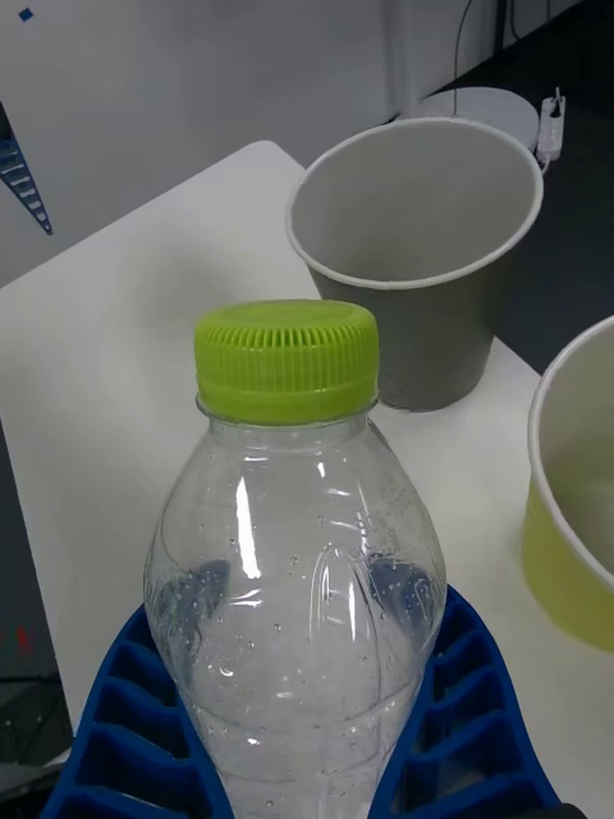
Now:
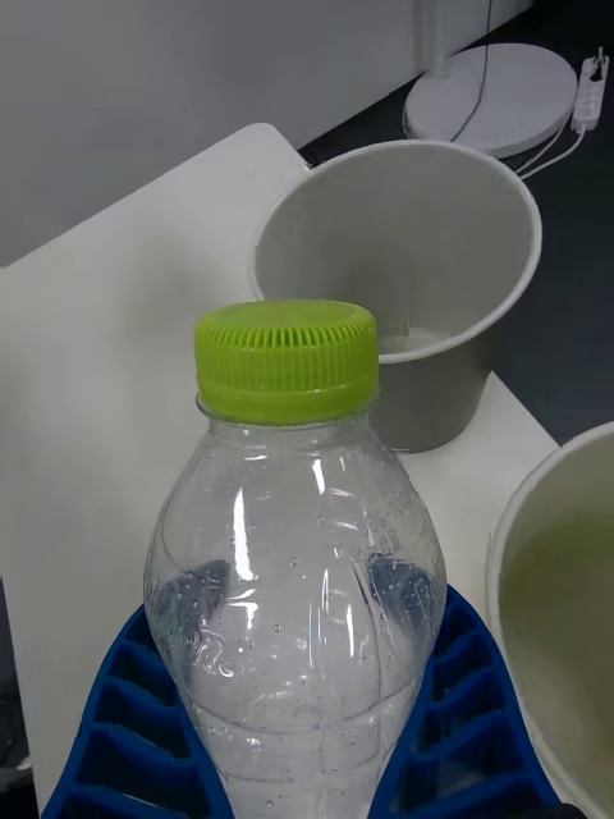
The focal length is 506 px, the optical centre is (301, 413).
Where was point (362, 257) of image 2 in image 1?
[376, 233]
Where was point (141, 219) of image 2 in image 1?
[154, 226]
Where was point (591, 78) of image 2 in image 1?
[551, 115]
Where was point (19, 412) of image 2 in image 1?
[42, 402]
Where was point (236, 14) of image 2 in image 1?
[226, 59]
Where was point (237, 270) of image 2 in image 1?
[250, 265]
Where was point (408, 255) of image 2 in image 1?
[417, 230]
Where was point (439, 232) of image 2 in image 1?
[445, 205]
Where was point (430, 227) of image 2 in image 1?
[437, 201]
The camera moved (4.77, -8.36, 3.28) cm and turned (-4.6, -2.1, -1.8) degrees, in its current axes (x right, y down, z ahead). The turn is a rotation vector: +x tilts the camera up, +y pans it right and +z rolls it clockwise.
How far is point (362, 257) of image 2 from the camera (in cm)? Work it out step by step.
Match in image 1: (376, 233)
Lens distortion: small
Corrected for the turn = (376, 233) rotated by (4.6, 2.1, 1.8) degrees = (404, 187)
Shift in y = 187 - 257 = -70 px
Pixels from centre = 187 - 413 = -226 px
Depth = (focal length · move down - pixels from centre · move ahead) / shift = (506 · (-8.36) - (-226) · 3.28) / (-70) = (-4230.16 - (-741.28)) / (-70) = -3488.88 / (-70) = 49.8 cm
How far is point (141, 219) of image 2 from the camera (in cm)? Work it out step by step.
Match in image 1: (154, 226)
Lens distortion: small
Corrected for the turn = (154, 226) rotated by (4.6, 2.1, 1.8) degrees = (176, 176)
Shift in y = 176 - 219 = -43 px
Pixels from centre = 176 - 413 = -237 px
Depth = (focal length · move down - pixels from centre · move ahead) / shift = (506 · (-8.36) - (-237) · 3.28) / (-43) = (-4230.16 - (-777.36)) / (-43) = -3452.8 / (-43) = 80.3 cm
